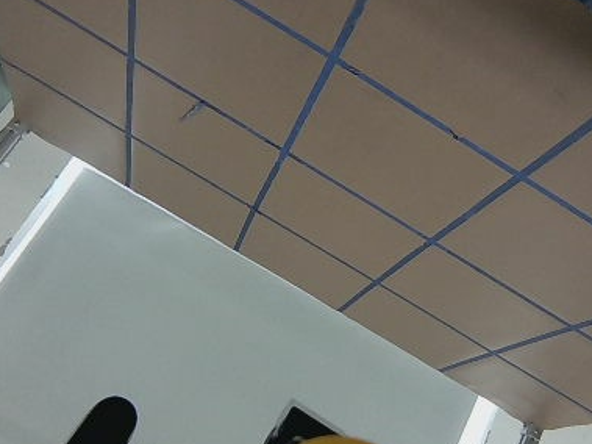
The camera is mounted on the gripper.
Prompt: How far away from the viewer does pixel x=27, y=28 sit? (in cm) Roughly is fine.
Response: Looks like 104 cm.

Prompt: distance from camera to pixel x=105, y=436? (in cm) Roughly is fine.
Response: About 33 cm from the camera.

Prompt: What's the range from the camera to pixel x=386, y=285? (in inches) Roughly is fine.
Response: Somewhere near 47 in.

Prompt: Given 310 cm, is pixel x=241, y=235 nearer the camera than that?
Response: yes

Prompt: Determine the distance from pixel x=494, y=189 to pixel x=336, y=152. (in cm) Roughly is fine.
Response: Somewhere around 21 cm.

